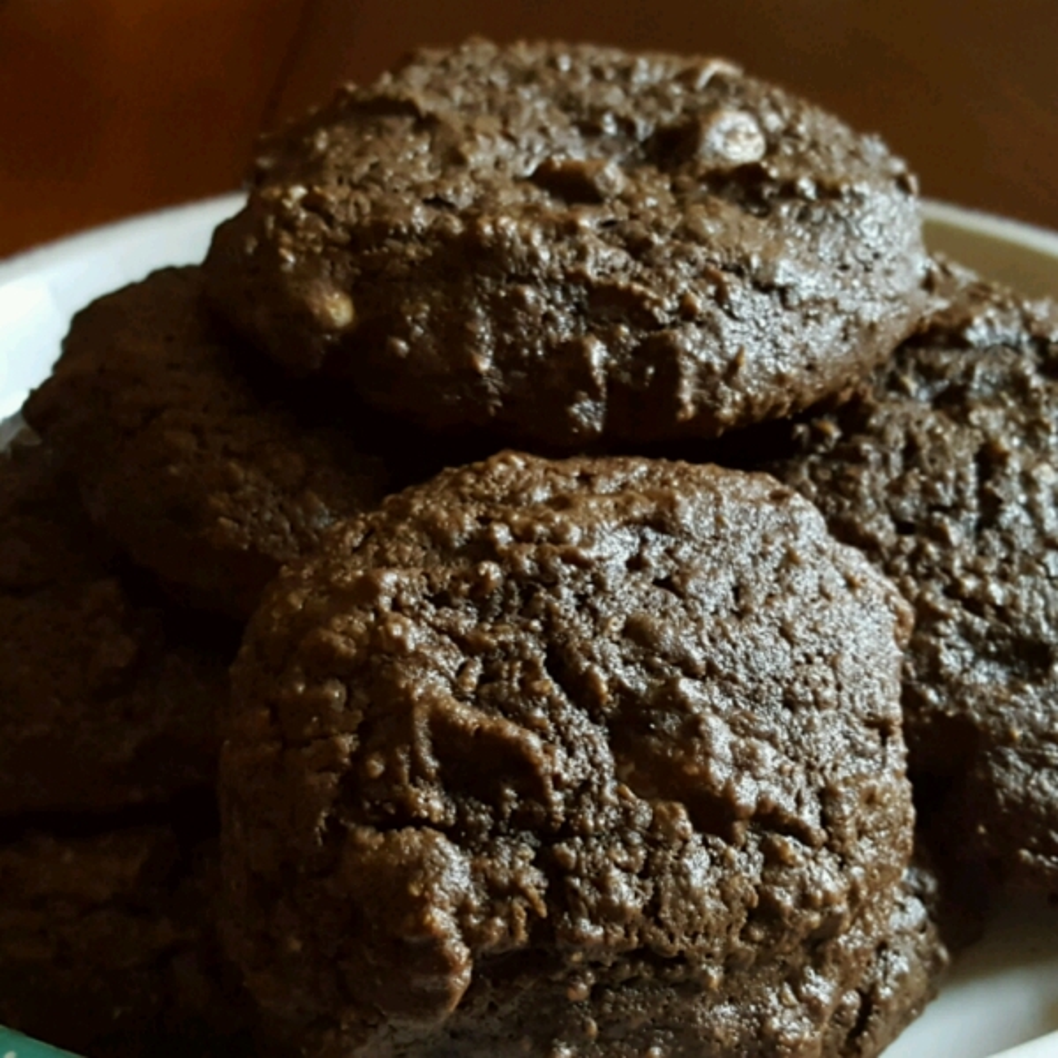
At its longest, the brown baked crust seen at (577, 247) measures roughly 7 cm.
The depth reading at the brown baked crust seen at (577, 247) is 20 cm.
